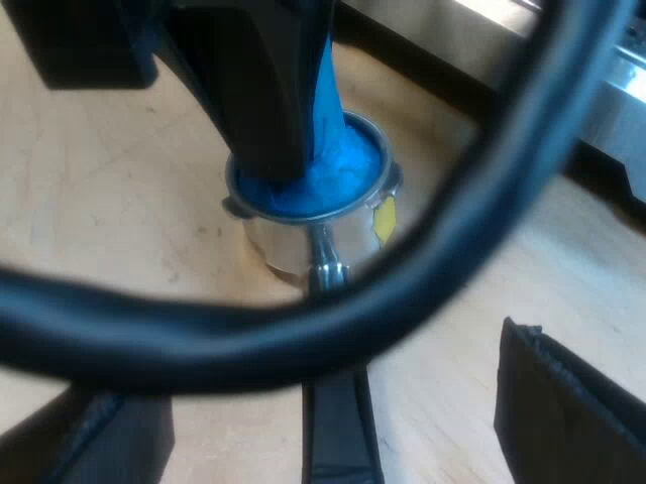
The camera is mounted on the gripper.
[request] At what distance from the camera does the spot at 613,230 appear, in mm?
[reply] The camera is 259 mm from the spot at 613,230.
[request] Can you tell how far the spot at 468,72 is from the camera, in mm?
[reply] Somewhere near 272 mm.
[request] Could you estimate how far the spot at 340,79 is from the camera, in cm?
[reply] Looks like 30.5 cm.
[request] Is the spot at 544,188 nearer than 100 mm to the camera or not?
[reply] No.
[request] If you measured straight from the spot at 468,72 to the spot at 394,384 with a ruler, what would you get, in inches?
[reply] I'd say 5.7 in.
